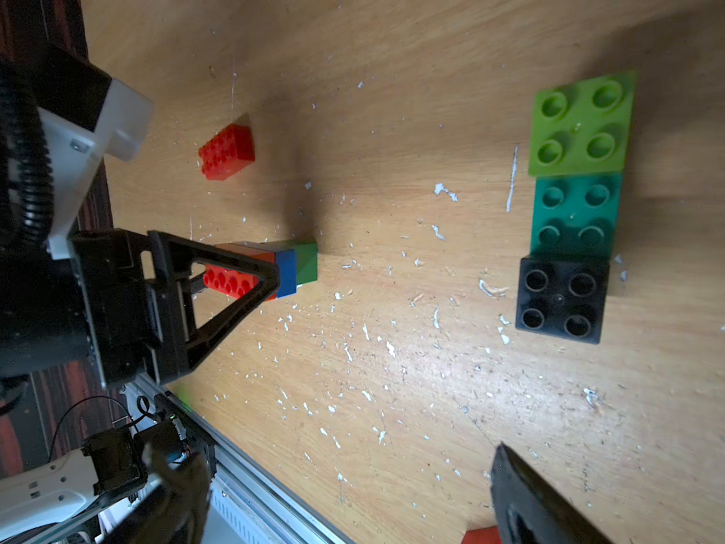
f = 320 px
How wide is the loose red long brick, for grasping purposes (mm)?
40 mm
